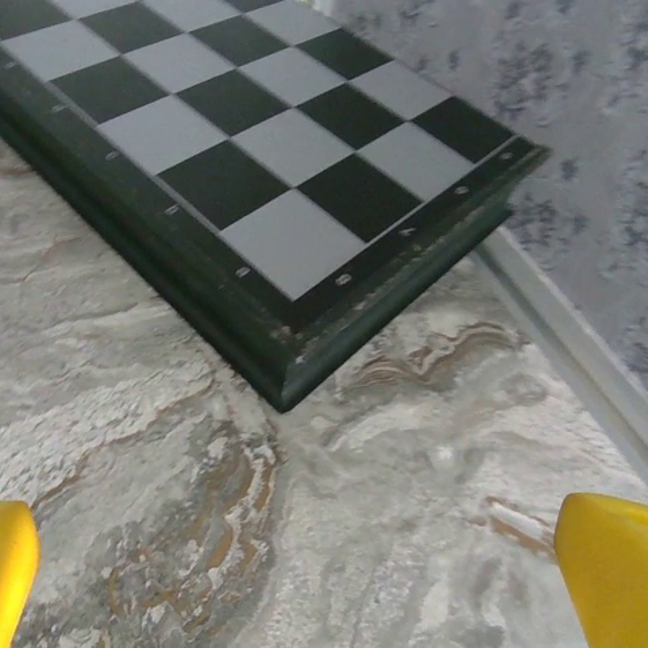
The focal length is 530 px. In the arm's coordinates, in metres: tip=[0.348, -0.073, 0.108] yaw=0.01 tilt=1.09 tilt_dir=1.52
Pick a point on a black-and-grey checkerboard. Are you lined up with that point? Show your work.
Black-and-grey checkerboard: pixel (250, 128)
Where the gripper would land if lowered vertically: (267, 609)
Error right in the picture ≈ -0.013 m
Error up in the picture ≈ 0.185 m
Picture right, in the arm's axes = (cos(yaw), sin(yaw)) = (cos(0.01), sin(0.01)) = (1.000, 0.010)
Picture up, in the arm's axes = (-sin(yaw), cos(yaw)) = (-0.010, 1.000)
Move = error right * picture right + error up * picture up = -0.013 * (1.000, 0.010) + 0.185 * (-0.010, 1.000) = (-0.015, 0.185) m
New position = tip + move = (0.348, -0.073) + (-0.015, 0.185) = (0.333, 0.112) m
Length of the move = sqrt((-0.015)^2 + 0.185^2) = 0.186 m
Lined up (within 0.02 m)? 0.186 >= 0.02, so no
